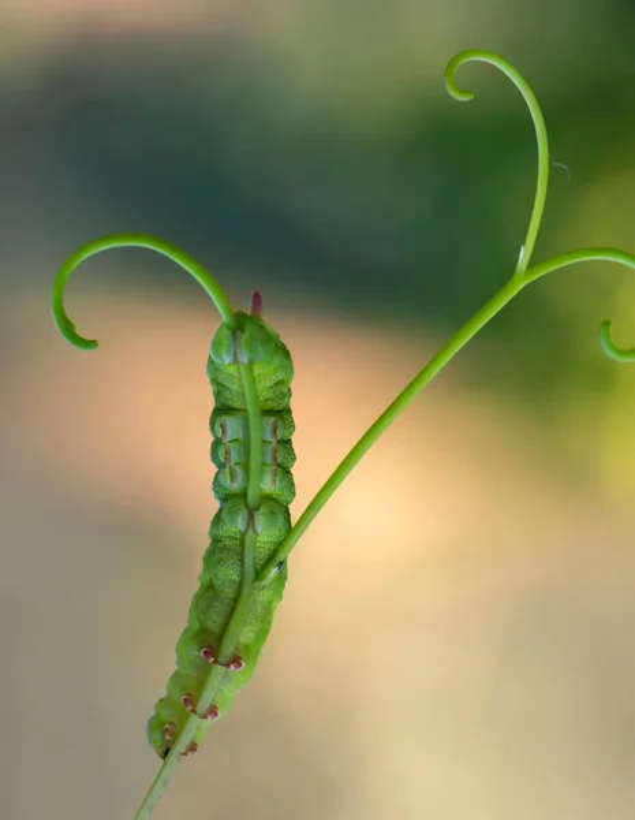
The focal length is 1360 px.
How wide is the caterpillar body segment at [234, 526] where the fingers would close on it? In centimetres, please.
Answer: 0.7cm.
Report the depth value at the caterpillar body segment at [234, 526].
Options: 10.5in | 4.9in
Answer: 4.9in
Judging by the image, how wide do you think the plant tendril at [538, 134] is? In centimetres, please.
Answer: 0.8cm.
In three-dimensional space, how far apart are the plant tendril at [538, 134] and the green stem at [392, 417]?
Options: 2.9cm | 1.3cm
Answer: 2.9cm
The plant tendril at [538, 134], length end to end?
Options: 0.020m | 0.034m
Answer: 0.020m
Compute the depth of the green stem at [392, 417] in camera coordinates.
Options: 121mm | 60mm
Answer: 121mm
